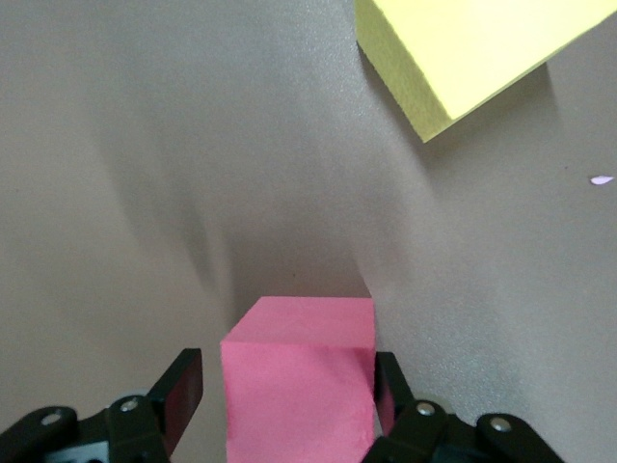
> Range to the red block seen at (300, 387)? Give it in cm.
13.9
> Depth-wise, the spot at pixel (471, 312) or the spot at pixel (370, 409): which comes first?
spot at pixel (370, 409)
> The spot at pixel (461, 284) closer than the spot at pixel (432, 129)? Return a boolean.
false
